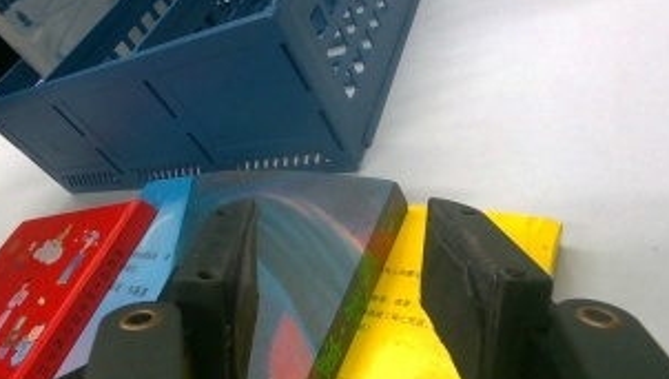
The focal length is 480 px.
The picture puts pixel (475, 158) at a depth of 21.7cm.
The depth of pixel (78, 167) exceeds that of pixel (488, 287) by 24.9cm.
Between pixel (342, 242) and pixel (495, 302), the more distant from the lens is pixel (342, 242).
